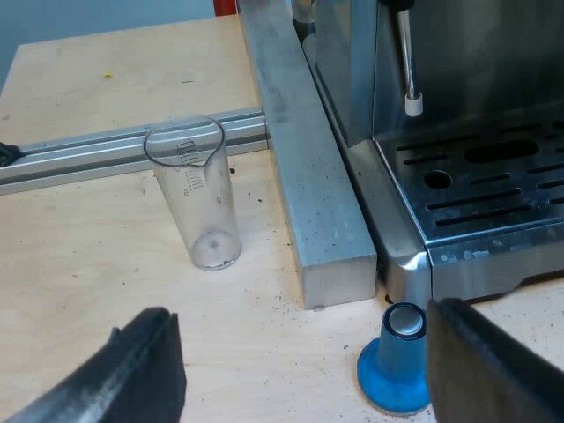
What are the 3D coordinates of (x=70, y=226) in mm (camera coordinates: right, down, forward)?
(-189, 1, 463)

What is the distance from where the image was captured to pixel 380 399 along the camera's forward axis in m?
0.33

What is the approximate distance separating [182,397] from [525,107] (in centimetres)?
39.9

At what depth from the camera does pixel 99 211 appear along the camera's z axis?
0.47 meters

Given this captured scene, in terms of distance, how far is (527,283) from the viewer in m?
0.39

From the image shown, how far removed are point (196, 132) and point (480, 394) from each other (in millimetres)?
314

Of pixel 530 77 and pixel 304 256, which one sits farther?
pixel 530 77

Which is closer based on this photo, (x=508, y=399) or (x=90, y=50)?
(x=508, y=399)

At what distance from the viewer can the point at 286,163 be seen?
419 millimetres

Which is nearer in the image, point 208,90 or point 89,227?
point 89,227

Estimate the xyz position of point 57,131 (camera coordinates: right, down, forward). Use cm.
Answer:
(-23.9, -9.6, 55.7)

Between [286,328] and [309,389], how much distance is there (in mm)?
48

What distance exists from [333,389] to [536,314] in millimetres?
150

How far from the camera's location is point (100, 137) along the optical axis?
1.654 feet

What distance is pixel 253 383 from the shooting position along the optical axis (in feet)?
1.15

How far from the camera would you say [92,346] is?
38.0 cm

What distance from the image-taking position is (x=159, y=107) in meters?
0.57
